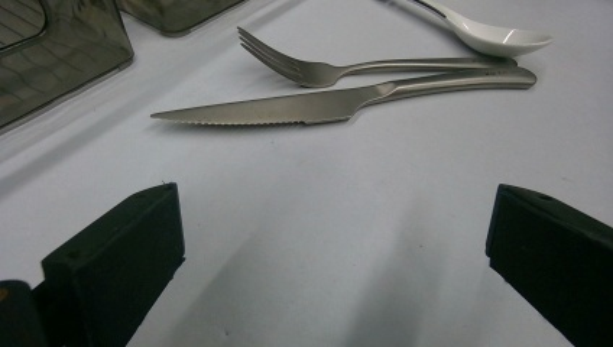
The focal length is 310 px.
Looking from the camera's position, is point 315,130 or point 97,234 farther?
point 315,130

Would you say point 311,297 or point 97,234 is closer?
point 97,234

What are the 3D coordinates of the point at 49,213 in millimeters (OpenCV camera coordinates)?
(-100, 15, 121)

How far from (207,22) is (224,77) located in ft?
0.193

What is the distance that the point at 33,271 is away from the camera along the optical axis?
10.8 cm

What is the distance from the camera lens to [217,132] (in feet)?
0.508

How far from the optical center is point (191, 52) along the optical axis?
19.0 centimetres

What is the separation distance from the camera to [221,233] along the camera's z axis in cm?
12.4

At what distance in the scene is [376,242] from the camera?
0.424 ft

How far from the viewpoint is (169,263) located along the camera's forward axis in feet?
0.265

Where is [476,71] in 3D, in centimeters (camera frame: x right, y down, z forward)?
(11.0, -6.6, 20.3)

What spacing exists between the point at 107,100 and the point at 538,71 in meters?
0.278

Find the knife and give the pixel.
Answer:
(289, 109)

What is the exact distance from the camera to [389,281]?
120 millimetres

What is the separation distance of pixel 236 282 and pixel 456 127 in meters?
0.143

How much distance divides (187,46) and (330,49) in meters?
0.091

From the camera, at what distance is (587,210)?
153mm

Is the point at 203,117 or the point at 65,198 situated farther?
the point at 203,117
